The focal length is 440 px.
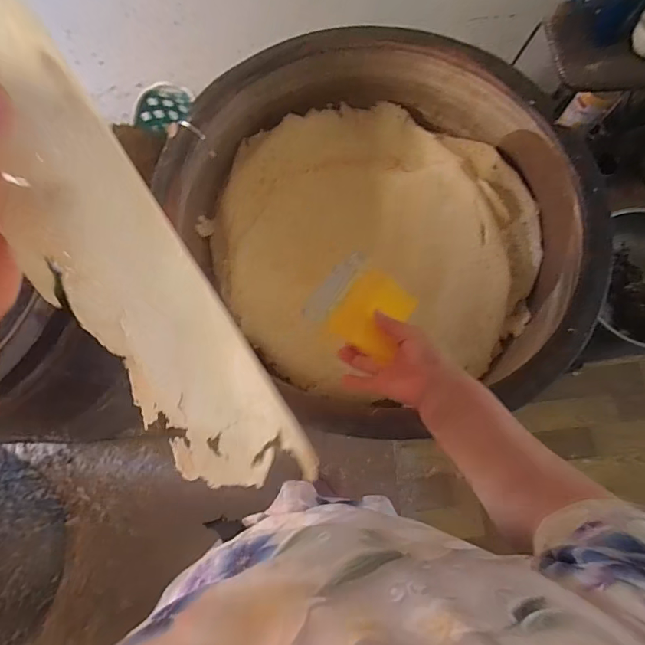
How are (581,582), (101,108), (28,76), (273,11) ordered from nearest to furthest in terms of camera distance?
(28,76), (581,582), (273,11), (101,108)

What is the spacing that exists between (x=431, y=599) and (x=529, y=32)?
144.7 centimetres

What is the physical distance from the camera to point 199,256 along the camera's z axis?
0.818 meters

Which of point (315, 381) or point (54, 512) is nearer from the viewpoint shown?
point (315, 381)

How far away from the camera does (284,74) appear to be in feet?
2.535

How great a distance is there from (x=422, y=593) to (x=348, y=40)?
824 millimetres

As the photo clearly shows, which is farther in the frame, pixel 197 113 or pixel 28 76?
pixel 197 113

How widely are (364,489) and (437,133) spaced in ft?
3.162

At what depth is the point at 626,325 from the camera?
3.058ft

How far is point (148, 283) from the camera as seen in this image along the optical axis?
9.11 inches

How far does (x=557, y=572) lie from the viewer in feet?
0.872

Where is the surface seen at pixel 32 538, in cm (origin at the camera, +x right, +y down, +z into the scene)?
(-69.9, 52.0, 107.1)

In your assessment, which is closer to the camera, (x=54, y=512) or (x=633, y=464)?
(x=54, y=512)

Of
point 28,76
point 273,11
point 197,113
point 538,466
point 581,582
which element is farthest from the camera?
point 273,11

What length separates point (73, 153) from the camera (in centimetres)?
20.7

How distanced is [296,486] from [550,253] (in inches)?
23.12

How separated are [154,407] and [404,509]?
121.0 cm

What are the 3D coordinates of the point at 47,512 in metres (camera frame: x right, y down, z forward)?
(-0.728, 0.503, 1.174)

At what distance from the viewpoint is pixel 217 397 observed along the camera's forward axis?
0.853 ft

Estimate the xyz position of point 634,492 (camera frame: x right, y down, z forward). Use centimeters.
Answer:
(94.1, 51.2, 133.9)

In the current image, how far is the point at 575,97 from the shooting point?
4.118 ft

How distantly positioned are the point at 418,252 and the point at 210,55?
0.898 metres

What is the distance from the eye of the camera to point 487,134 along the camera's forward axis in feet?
2.761
